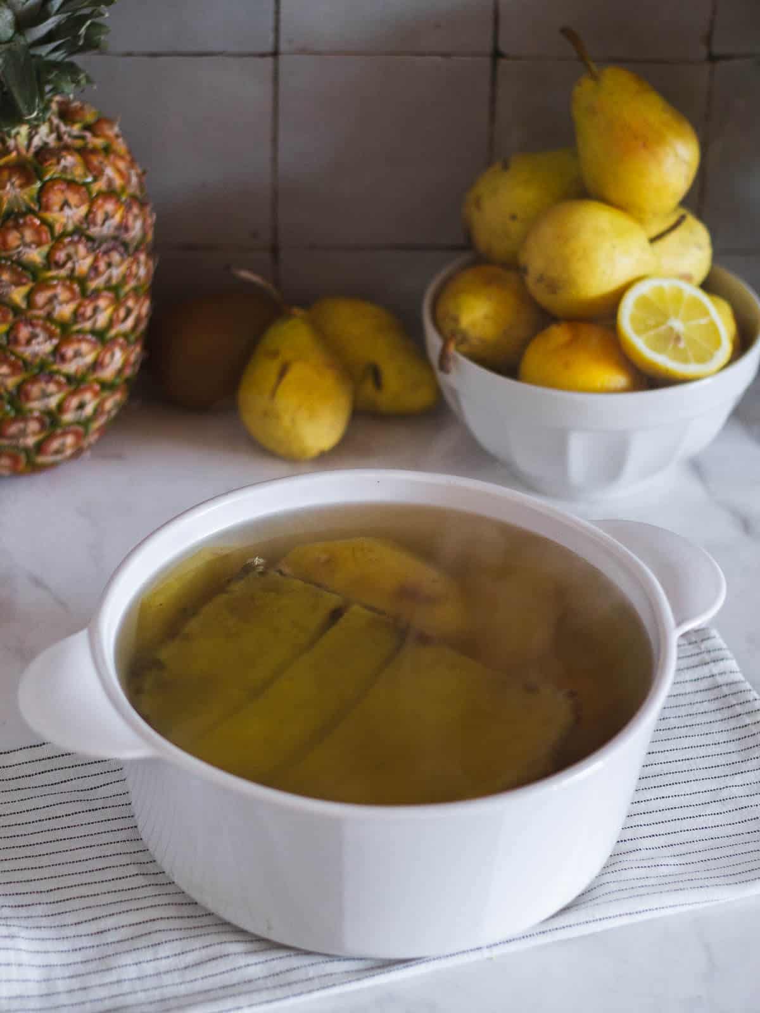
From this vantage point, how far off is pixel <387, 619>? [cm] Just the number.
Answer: 76.1
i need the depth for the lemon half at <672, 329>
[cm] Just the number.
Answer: 95.9
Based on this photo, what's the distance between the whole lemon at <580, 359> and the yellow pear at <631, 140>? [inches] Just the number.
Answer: 5.0
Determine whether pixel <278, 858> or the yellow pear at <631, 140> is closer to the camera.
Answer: pixel <278, 858>
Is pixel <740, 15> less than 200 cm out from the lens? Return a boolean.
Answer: true
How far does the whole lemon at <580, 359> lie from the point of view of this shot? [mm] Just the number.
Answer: 955
